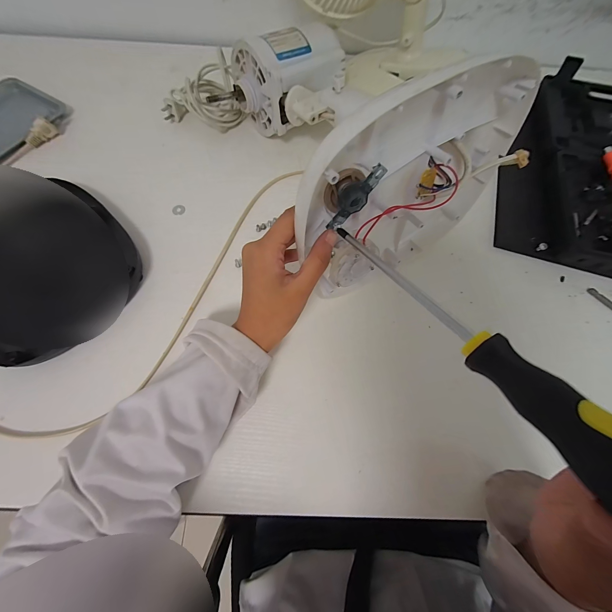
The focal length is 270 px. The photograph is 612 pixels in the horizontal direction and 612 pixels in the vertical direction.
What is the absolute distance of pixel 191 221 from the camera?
1.152 ft

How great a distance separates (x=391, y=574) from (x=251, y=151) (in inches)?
22.48

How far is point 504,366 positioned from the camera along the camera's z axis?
0.402 feet

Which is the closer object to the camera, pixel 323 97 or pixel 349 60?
pixel 323 97

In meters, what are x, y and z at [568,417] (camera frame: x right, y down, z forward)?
(0.104, 0.044, 0.106)

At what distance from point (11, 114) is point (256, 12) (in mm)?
415

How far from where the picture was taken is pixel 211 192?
371 millimetres

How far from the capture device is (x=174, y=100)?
38.4cm

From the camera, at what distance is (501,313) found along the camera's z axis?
317 millimetres

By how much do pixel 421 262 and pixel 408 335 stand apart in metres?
0.10

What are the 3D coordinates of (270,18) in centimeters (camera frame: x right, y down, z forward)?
(-5.8, -47.1, 43.6)

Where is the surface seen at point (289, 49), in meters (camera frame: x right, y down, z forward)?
(-0.020, -0.312, 0.324)

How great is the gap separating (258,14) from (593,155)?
0.55 meters

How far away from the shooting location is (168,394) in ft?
0.67

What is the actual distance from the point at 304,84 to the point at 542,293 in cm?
39.6

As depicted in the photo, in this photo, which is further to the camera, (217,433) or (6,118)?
(6,118)

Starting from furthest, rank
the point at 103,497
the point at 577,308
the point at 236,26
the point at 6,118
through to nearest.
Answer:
the point at 236,26, the point at 6,118, the point at 577,308, the point at 103,497

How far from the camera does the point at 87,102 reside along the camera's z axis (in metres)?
0.41

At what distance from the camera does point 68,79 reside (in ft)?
1.41

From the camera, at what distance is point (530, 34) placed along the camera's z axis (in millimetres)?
452

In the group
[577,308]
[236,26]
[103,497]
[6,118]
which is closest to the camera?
[103,497]

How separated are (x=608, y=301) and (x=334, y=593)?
47.6cm
